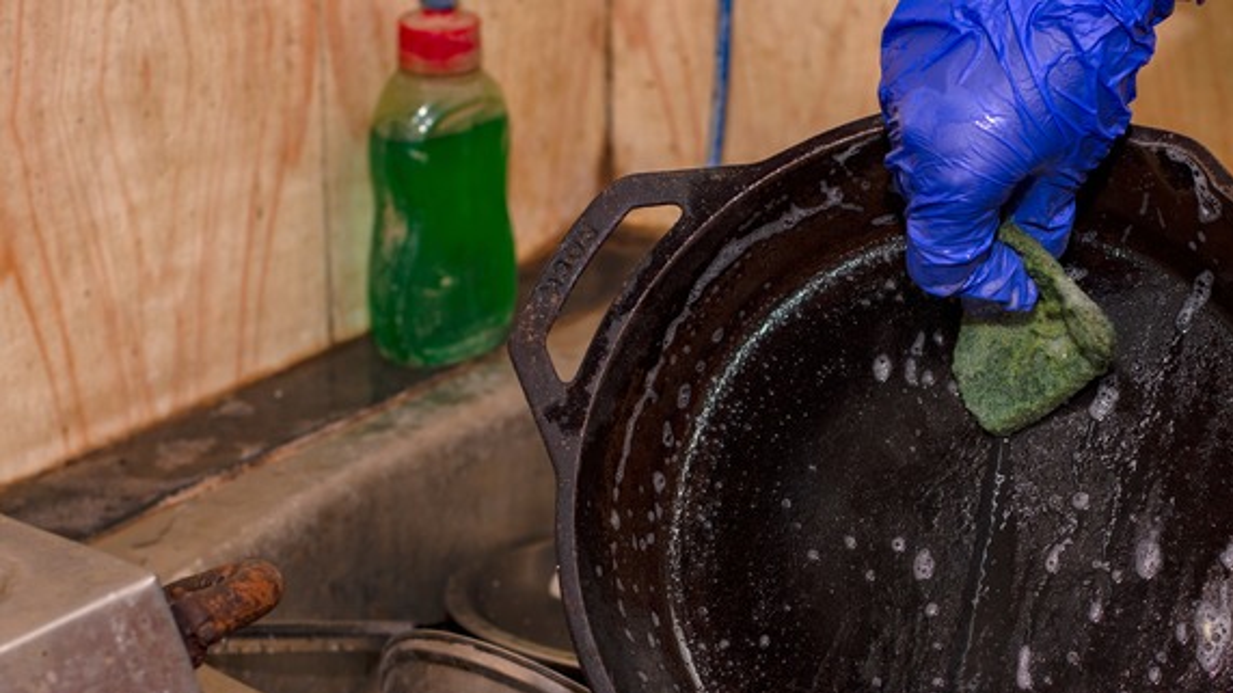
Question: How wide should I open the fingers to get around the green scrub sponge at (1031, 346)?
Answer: 0.2 ft.

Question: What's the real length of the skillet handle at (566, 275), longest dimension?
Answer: 0.3 ft.

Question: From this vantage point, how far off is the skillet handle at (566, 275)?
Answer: 4.0 ft.

